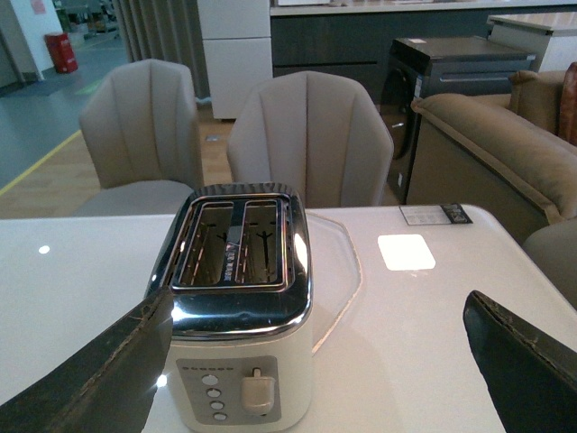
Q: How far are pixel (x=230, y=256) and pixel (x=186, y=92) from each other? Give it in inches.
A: 41.6 inches
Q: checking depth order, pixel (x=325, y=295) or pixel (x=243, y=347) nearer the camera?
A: pixel (x=243, y=347)
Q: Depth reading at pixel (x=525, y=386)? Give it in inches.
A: 3.0 inches
